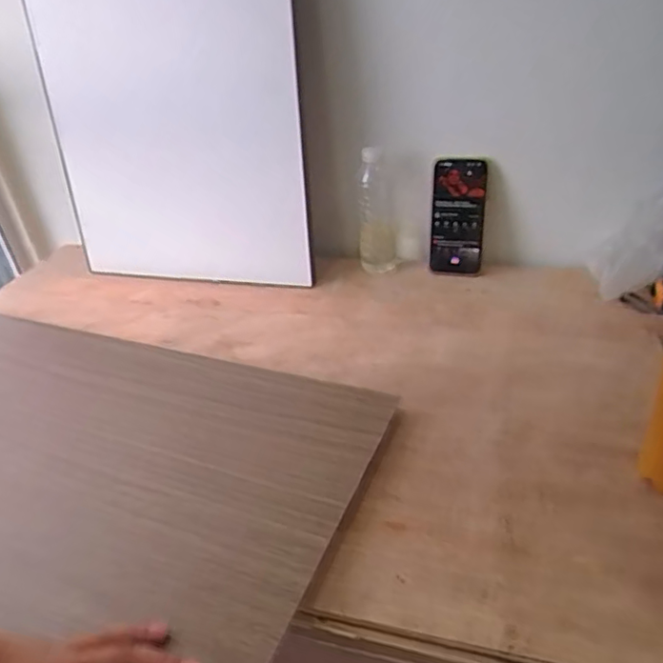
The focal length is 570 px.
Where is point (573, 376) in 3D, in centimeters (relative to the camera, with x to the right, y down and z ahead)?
(26.5, 4.9, 62.3)

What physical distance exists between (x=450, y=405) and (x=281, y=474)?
19.5cm

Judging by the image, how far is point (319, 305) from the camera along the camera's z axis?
2.652 ft

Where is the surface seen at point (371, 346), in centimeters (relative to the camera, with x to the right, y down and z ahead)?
(5.0, 1.8, 70.9)

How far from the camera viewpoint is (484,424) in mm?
570

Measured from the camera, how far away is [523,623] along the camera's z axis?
408 millimetres

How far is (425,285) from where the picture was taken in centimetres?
82.3

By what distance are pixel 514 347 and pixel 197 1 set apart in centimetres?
63.5

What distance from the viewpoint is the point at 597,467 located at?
51.4 centimetres

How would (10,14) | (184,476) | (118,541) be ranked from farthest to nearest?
(10,14)
(184,476)
(118,541)

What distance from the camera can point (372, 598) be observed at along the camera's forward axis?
432 millimetres

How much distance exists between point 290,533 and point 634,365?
0.41m

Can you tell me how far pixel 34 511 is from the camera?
1.708ft

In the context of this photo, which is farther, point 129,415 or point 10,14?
point 10,14

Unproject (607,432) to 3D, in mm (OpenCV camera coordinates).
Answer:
(264, 97, 546)

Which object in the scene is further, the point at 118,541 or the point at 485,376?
the point at 485,376

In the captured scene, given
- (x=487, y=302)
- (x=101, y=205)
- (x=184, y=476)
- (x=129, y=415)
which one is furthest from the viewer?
(x=101, y=205)

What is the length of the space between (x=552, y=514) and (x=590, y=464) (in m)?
0.07

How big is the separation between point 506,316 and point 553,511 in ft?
1.00

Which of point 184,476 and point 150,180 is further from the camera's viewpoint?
point 150,180

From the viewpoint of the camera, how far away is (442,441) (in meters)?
0.56

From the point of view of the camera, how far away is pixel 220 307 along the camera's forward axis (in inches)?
32.32

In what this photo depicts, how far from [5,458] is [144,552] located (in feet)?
0.72
